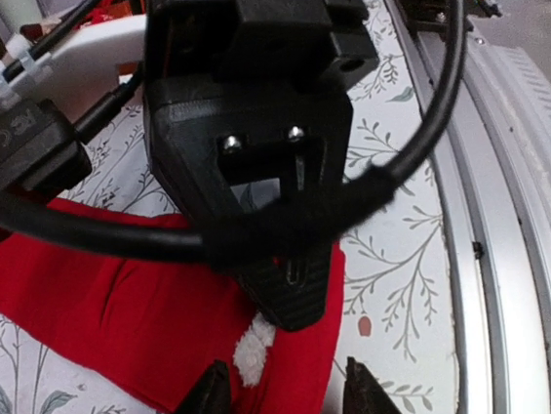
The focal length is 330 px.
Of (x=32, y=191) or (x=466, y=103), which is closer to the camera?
(x=32, y=191)

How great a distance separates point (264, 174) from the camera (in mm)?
123

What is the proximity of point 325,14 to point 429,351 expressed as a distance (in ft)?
0.397

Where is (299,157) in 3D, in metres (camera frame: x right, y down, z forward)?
(0.009, -0.017, 0.117)

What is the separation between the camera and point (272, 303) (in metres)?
0.103

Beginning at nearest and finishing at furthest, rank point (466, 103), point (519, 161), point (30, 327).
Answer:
1. point (30, 327)
2. point (519, 161)
3. point (466, 103)

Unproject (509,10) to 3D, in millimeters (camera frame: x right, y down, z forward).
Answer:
(296, -252, 299)

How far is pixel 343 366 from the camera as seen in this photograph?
0.372ft

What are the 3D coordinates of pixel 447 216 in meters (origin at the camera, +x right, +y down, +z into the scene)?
(0.083, 0.004, 0.146)

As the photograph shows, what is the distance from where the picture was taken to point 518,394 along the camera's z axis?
0.298 ft

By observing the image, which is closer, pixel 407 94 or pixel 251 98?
pixel 251 98

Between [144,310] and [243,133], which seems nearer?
[243,133]

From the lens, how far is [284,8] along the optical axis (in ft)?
0.240

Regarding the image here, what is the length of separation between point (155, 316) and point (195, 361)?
1.09 inches

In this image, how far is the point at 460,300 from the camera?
0.395ft

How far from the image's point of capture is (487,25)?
0.267m

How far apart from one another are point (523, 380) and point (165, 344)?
0.147 m

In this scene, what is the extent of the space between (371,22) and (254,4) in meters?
0.273

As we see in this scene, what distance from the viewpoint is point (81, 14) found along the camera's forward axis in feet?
0.255

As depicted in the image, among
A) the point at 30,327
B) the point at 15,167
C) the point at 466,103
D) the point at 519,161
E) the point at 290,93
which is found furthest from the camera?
the point at 466,103

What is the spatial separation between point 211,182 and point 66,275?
4.59 inches

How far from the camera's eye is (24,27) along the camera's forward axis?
299mm

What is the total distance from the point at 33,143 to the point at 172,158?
42mm
